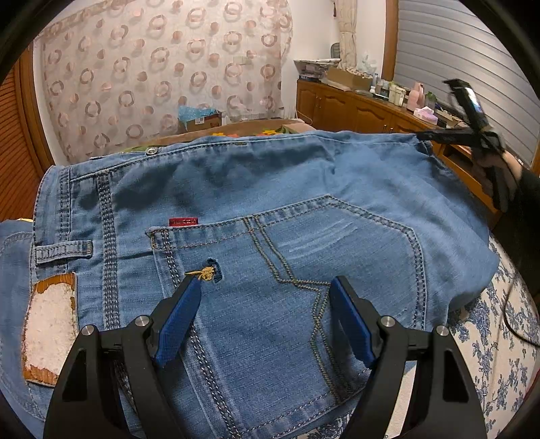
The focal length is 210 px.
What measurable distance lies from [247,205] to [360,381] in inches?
5.44

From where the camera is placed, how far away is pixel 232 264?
0.122 meters

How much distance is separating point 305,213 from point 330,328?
8.3cm

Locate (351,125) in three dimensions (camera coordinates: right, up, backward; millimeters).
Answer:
(640, 758, -1320)

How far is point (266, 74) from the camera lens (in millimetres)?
1460

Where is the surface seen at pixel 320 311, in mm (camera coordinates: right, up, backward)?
(31, -46, -108)

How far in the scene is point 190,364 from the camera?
3.28 inches

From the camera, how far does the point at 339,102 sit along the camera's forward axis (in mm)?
1323

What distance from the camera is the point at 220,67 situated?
1307 mm

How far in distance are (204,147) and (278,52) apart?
1.887 metres

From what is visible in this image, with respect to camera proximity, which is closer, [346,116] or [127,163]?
[127,163]

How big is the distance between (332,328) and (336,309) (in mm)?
12

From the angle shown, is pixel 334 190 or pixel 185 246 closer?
pixel 185 246

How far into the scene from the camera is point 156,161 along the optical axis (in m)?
0.128

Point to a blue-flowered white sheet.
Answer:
(489, 337)

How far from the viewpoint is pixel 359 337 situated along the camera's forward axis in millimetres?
70

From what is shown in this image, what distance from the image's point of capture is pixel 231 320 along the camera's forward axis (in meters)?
0.103

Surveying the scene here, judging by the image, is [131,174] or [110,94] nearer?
[131,174]
